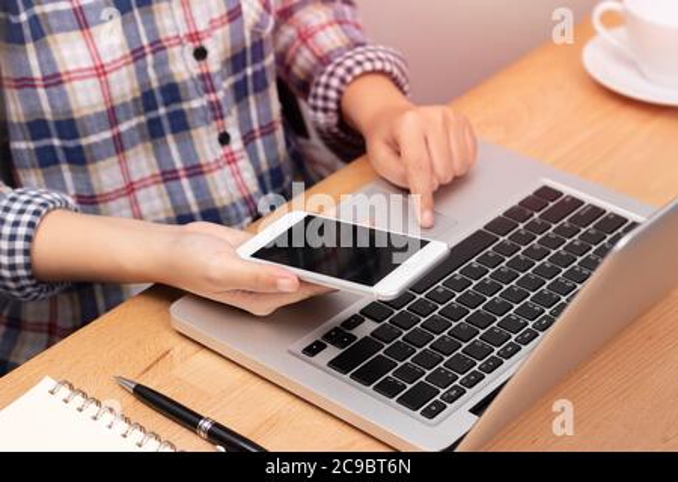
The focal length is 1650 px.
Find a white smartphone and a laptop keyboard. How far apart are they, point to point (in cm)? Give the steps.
White smartphone: pixel (345, 255), depth ~ 129.1 cm
Laptop keyboard: pixel (476, 305), depth ~ 130.8 cm
Offset in the image plane ~ 11.1 cm
Depth offset = 130.8 - 129.1 = 1.7 cm
Straight-line distance = sqrt(offset in the image plane**2 + depth offset**2) = sqrt(11.1**2 + 1.7**2) = 11.2 cm
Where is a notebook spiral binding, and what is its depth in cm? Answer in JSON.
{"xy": [112, 414], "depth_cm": 123.9}
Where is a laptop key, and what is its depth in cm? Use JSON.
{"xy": [455, 259], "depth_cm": 136.2}
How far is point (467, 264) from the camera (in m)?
1.36
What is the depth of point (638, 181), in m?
1.49
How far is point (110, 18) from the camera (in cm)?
153.0
